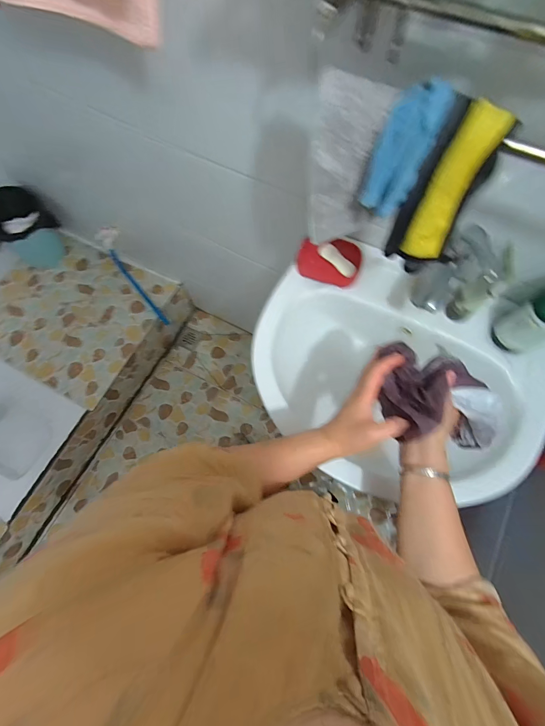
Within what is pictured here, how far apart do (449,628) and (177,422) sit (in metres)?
1.322

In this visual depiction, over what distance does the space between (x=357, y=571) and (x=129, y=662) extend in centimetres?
19.1

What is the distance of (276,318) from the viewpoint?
0.674 metres

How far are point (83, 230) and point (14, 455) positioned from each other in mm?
974

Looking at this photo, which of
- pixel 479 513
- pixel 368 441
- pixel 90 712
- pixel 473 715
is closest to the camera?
pixel 90 712

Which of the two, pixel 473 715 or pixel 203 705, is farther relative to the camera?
pixel 473 715

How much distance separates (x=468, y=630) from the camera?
0.945 feet

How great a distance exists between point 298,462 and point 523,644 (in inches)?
10.70

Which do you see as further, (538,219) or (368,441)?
(538,219)

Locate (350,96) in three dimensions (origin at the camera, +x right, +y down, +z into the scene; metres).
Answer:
(0.078, -0.267, 0.331)

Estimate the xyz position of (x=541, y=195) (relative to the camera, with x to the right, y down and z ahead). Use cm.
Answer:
(46.3, -28.8, 56.6)

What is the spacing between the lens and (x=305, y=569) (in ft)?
0.747

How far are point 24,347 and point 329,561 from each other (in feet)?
5.080

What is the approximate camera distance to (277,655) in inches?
6.50

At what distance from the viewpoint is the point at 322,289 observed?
0.709 meters

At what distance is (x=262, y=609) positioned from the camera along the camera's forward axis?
183 mm

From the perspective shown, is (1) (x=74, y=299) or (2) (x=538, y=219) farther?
(1) (x=74, y=299)

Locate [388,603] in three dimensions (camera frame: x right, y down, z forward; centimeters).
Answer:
(8.8, 18.3, 24.8)

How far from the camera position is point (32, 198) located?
1.339m

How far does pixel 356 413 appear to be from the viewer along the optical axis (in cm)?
43.4

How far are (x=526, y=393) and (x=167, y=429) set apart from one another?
1.282 m

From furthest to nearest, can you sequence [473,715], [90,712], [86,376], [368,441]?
1. [86,376]
2. [368,441]
3. [473,715]
4. [90,712]

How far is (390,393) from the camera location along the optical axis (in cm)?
44.4
